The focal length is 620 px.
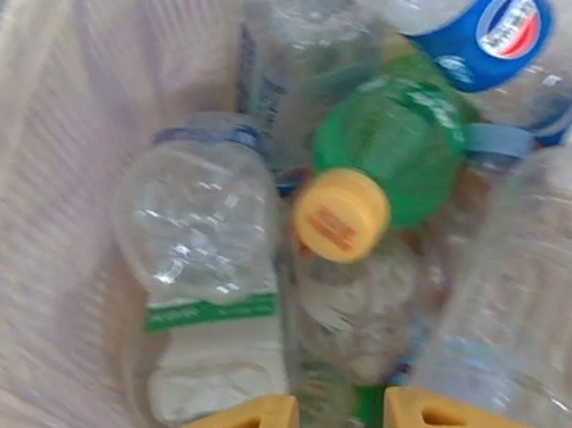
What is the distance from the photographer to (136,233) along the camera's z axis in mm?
223

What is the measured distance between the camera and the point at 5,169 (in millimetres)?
200

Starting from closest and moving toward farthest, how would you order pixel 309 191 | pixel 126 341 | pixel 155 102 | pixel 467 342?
pixel 467 342
pixel 309 191
pixel 126 341
pixel 155 102

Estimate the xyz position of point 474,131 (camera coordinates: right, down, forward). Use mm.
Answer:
(87, -38, 281)

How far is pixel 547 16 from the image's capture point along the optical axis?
0.24 metres

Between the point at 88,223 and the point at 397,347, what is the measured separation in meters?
0.14

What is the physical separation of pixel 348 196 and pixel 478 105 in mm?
99

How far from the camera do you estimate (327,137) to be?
261mm

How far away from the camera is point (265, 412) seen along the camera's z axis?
0.08 meters

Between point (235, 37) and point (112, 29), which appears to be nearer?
point (112, 29)

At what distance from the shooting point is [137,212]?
0.725 feet

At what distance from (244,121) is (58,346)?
139 millimetres

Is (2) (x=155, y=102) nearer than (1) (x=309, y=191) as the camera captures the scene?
No

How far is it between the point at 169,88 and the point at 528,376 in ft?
0.72

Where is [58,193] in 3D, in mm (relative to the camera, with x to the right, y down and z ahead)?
(-80, -8, 226)

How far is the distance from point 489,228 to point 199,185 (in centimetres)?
10.5

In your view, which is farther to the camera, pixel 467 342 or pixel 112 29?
pixel 112 29

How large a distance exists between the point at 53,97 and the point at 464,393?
0.17 metres

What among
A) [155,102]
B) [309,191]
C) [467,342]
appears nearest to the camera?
[467,342]

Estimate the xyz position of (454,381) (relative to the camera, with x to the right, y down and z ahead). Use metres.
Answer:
(0.050, 0.050, 0.183)

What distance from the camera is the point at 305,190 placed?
220mm

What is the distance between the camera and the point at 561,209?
0.21 meters

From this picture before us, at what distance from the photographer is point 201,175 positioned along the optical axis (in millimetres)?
216
